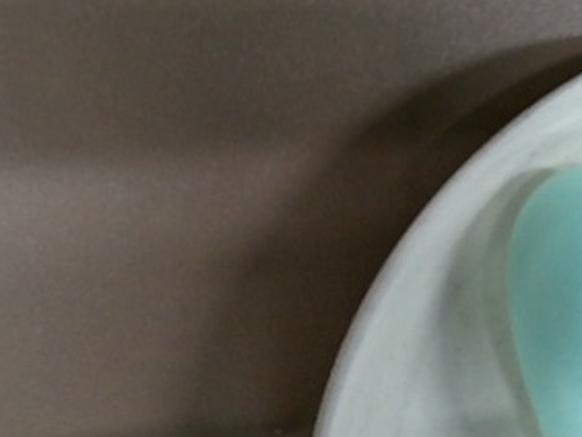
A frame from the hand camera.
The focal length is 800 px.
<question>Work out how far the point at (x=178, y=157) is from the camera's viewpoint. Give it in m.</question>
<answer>About 0.15 m.</answer>
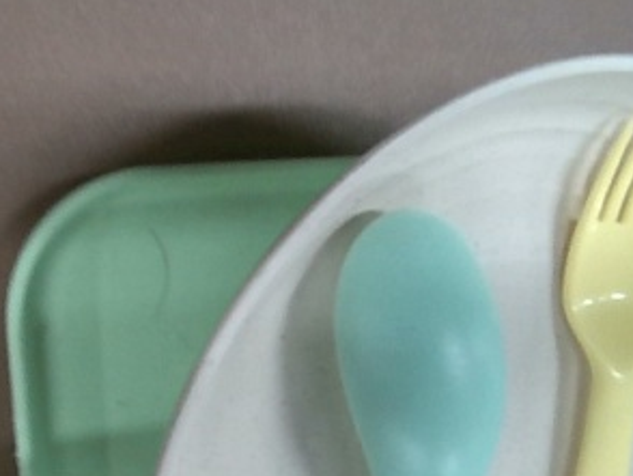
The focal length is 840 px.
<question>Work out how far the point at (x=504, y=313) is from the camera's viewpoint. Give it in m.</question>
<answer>About 0.19 m.</answer>
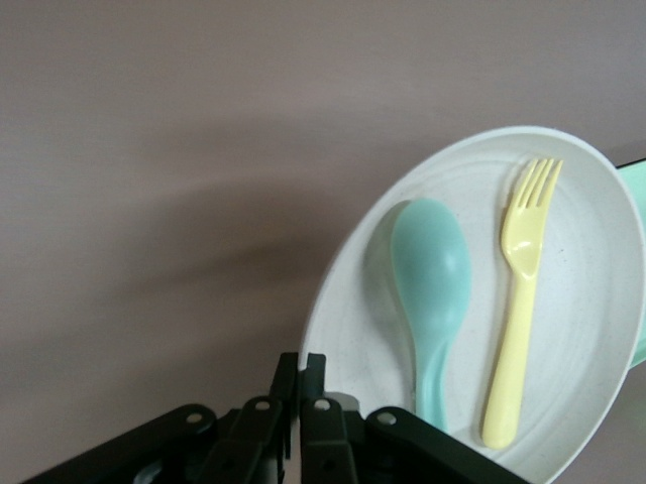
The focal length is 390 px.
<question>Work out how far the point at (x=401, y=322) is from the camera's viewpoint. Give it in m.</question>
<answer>About 0.17 m.</answer>
